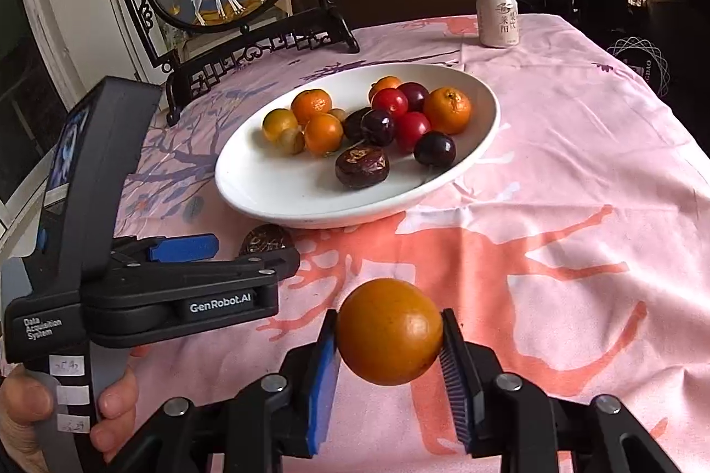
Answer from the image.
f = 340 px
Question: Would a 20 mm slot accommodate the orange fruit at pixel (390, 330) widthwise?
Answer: No

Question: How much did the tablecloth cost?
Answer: The photo can't show what the tablecloth cost.

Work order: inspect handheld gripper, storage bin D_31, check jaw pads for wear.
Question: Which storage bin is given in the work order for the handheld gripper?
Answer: Storage bin D_31

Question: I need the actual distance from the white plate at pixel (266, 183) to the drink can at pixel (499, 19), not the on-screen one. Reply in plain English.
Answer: The distance is about 407 mm.

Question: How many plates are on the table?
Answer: Just one plate.

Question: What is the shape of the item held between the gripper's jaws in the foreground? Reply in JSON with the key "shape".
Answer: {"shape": "round"}

